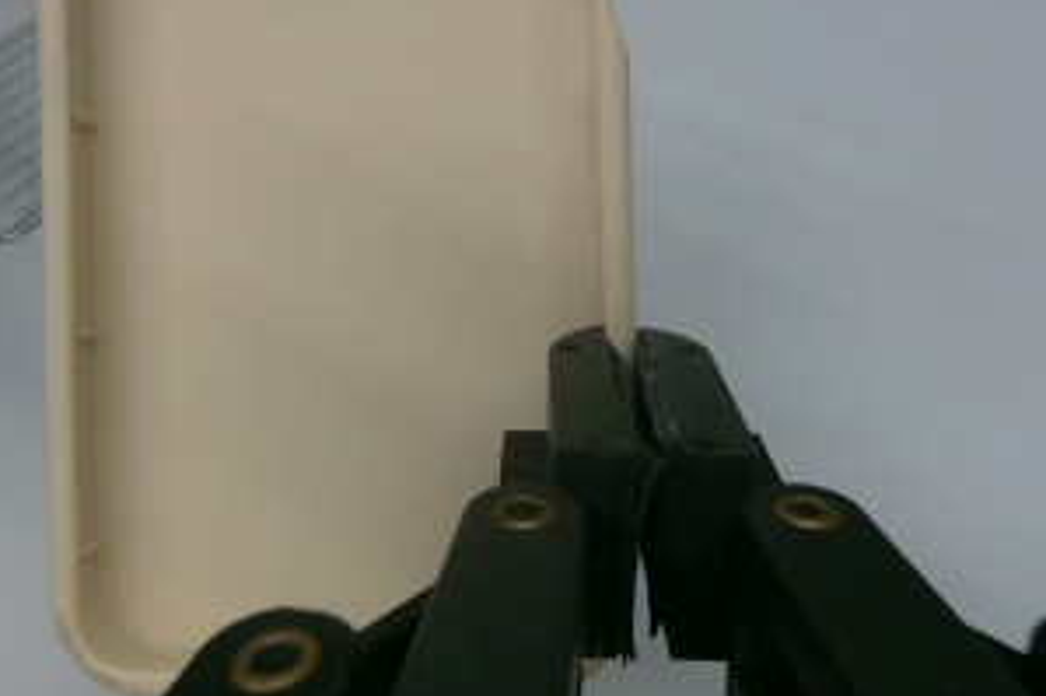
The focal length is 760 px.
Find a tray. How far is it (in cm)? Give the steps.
Location: (334, 92)
Opposite edges: (46, 312), (630, 297)
Size in pixels = sqrt((630 - 46)^2 + (312 - 297)^2) = 584 px
Real size ≈ 6.9 cm
Distance from the camera = focal length * real size / size in pixels = 760 * 6.9 / 584 = 9.0 cm
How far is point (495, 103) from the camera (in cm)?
9.4
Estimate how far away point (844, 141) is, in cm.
24.7
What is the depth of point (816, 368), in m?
0.204
